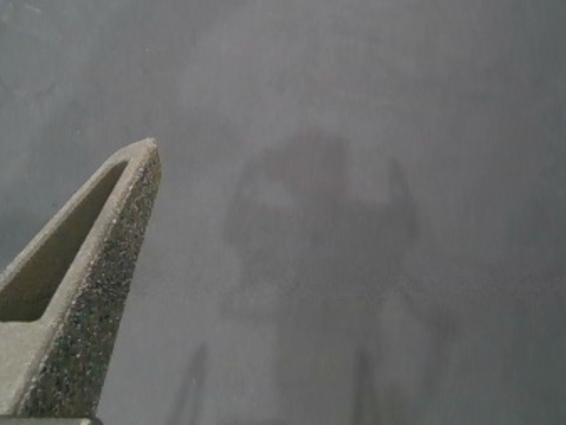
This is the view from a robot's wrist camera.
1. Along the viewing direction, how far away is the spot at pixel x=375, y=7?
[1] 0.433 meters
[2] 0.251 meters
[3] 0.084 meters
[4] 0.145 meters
1
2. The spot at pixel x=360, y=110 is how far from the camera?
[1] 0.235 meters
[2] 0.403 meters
2
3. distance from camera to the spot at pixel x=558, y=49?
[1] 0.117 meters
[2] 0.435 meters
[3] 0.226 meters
2
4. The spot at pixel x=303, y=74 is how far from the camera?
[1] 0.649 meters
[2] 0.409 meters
2
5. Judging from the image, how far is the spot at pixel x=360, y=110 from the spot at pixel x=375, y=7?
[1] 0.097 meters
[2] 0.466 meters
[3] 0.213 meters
1
